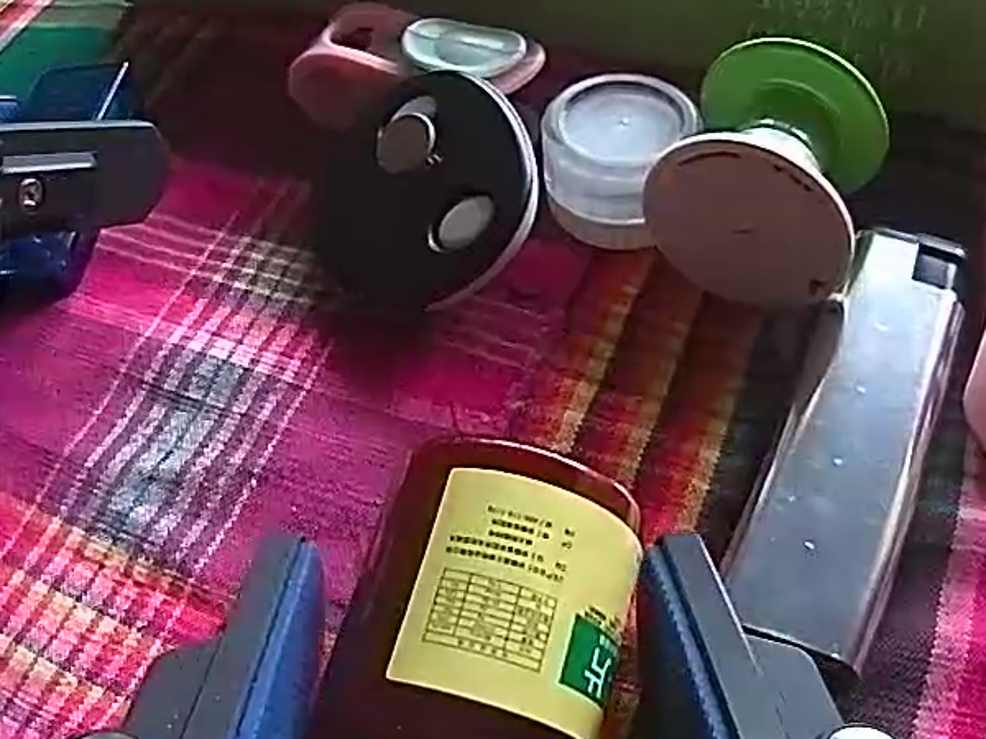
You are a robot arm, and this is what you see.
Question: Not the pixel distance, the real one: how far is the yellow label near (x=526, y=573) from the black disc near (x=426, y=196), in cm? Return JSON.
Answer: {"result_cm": 7.5}

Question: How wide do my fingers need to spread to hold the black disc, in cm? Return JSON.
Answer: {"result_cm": 4.0}

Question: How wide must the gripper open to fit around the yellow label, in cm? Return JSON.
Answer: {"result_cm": 2.3}

